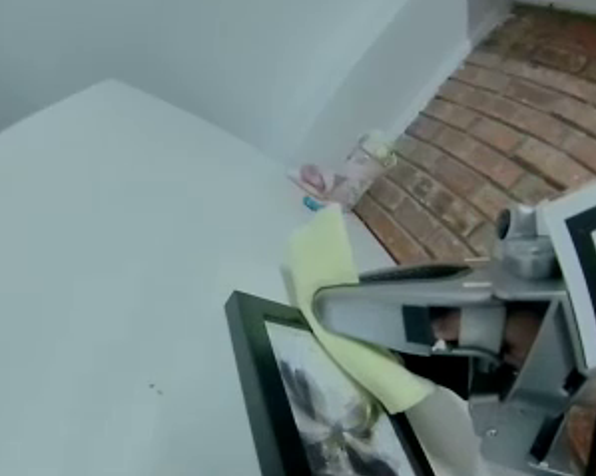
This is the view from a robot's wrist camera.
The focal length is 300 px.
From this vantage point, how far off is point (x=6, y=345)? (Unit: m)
0.077 m
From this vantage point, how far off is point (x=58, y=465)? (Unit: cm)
5.6 cm
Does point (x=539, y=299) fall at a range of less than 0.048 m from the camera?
No
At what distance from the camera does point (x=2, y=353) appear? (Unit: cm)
7.4 cm
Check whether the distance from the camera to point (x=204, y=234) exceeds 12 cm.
Yes
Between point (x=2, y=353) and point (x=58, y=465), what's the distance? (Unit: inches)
1.8 in
